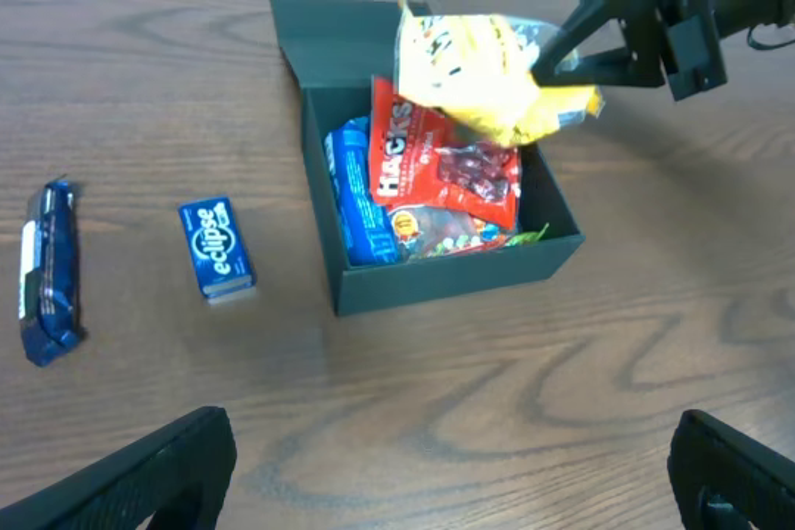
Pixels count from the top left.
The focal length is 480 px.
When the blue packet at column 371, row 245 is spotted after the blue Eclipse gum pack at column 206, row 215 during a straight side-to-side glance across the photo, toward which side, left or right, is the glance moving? right
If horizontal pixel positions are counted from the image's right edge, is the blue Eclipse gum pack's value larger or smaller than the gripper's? larger
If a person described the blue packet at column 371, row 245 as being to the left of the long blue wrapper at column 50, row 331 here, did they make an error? yes
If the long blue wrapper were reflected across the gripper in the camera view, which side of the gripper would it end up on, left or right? right
